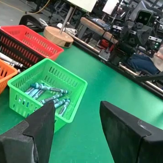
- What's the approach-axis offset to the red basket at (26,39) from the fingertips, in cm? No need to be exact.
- approx. 40 cm
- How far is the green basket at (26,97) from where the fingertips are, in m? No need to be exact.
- approx. 0.13 m
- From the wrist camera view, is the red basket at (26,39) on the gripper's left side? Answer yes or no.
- yes
